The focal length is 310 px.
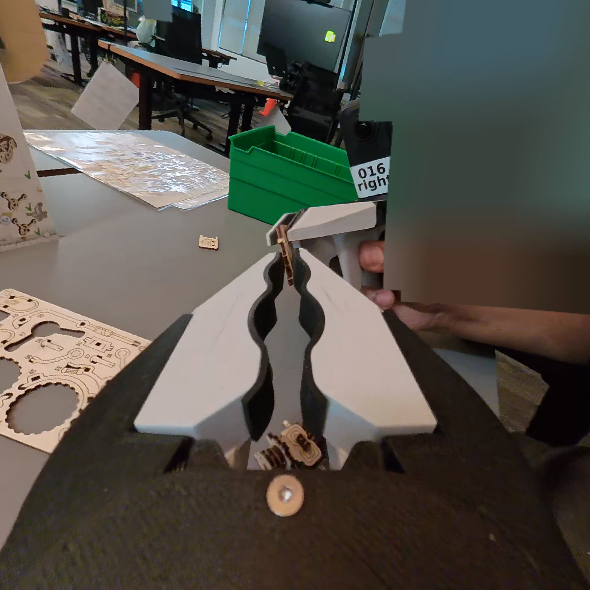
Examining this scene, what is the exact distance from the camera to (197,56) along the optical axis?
3.203m

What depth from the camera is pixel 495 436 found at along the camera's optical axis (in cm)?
6.5

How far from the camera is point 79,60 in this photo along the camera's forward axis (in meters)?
3.536

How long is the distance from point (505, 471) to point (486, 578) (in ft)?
0.068

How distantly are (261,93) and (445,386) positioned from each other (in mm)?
3024

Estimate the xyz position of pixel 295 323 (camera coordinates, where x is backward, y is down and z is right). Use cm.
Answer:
(-30.8, 2.6, 0.0)

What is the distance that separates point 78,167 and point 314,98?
3086 mm

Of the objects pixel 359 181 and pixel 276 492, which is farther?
pixel 359 181

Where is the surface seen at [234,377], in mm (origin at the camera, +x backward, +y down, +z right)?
(-75, 19, -15)

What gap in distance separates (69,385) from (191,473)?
7.59 inches

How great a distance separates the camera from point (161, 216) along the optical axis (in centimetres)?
39.6

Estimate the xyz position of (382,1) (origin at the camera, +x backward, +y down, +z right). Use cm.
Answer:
(-100.4, -98.8, 29.1)

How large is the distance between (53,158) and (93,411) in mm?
530

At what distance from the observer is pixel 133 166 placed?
19.44 inches

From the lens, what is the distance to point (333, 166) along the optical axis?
22.58 inches

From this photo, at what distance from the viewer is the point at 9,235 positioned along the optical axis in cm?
27.2

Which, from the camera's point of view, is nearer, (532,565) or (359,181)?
(532,565)

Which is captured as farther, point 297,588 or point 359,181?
point 359,181

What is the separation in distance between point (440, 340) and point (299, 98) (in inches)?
129.92

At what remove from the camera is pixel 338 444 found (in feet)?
0.248

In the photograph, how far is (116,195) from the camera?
406 mm
